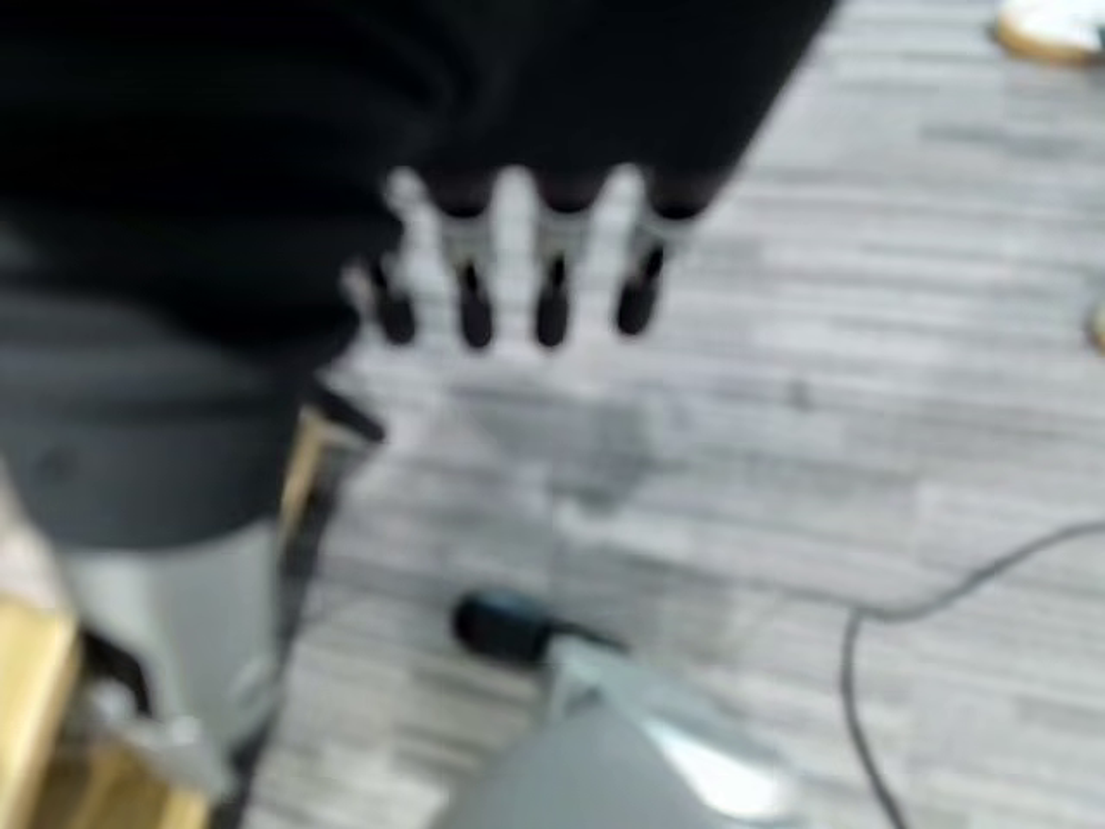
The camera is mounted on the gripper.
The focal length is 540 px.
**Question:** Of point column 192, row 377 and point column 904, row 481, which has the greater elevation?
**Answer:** Point column 192, row 377 is higher.

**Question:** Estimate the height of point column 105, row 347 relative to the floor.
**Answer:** Its height is 575 millimeters.

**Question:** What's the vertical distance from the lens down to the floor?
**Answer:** It's 629 millimeters up.

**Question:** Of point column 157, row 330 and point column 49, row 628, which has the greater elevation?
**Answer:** Point column 157, row 330 is higher.

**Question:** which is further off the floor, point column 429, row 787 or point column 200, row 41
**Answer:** It's point column 200, row 41.

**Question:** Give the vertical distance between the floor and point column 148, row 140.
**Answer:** Its height is 591 millimeters.

